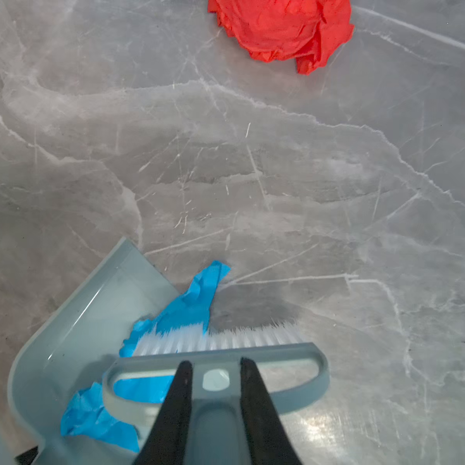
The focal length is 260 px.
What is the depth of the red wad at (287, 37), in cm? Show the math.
Real size ≈ 8.6 cm
Edge pixels: (231, 37), (351, 37)
Apparent size = 351 - 231 = 120 px
Distance = focal length × real size / apparent size = 260 × 8.6 / 120 = 18.6 cm
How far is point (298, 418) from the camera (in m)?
0.17
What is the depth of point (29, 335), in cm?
19.3
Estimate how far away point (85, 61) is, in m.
0.22
